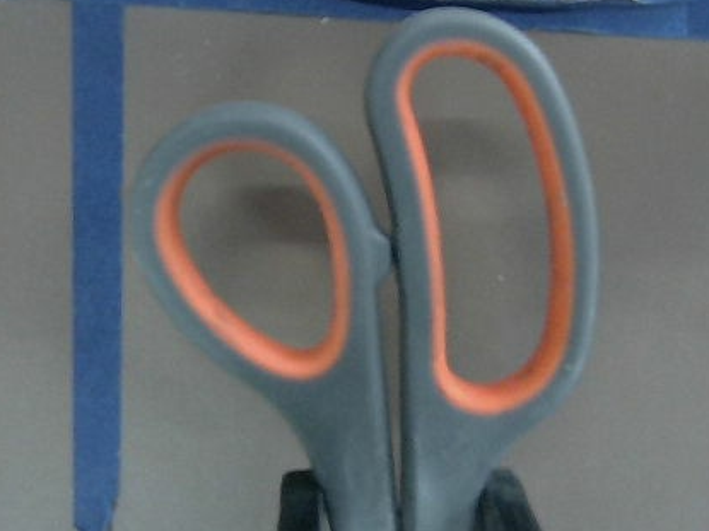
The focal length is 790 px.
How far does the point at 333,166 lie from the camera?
0.14 metres

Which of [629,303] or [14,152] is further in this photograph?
[629,303]

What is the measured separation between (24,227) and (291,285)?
5.5cm

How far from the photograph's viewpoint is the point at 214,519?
178 millimetres

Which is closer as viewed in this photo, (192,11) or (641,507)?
(192,11)

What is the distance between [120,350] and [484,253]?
80mm

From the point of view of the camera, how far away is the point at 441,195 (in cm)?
16.7

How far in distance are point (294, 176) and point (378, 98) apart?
0.03 metres

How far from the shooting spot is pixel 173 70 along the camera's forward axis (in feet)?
0.51

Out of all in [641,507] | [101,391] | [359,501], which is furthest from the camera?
[641,507]

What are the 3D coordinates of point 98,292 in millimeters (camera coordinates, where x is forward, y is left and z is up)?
(164, 53, -6)

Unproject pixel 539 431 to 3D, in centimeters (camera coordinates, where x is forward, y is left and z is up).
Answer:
(18.2, -4.2, -3.7)

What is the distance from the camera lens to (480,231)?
0.558ft

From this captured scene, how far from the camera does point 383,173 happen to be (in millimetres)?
149

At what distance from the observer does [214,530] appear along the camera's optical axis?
0.18 metres

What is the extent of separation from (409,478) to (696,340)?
79mm

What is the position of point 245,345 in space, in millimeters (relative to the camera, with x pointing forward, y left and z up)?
(145, 20, -15)

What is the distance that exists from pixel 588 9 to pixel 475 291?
63 mm

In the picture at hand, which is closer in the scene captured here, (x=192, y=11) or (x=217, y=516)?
(x=192, y=11)

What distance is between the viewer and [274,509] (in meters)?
0.18

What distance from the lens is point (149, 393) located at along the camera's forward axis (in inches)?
6.68

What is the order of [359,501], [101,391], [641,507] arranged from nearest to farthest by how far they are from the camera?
[359,501], [101,391], [641,507]
